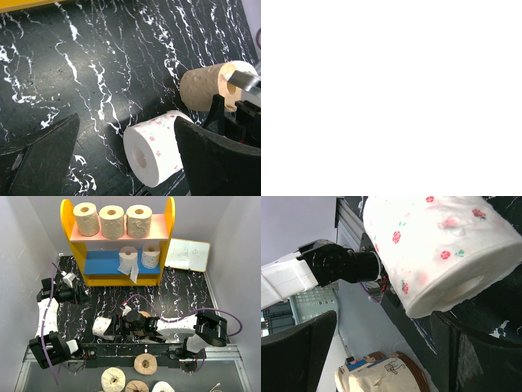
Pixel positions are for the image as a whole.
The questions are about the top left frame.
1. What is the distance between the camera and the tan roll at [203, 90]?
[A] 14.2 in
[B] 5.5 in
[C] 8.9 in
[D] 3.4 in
[A] 14.2 in
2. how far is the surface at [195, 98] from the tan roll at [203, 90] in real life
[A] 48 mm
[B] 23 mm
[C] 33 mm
[C] 33 mm
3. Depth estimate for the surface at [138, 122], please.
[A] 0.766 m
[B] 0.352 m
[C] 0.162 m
[B] 0.352 m
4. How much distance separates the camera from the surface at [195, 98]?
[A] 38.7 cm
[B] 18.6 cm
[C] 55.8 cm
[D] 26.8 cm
[A] 38.7 cm
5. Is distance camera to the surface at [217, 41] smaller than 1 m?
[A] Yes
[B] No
[A] Yes
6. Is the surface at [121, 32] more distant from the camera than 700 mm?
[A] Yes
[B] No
[B] No
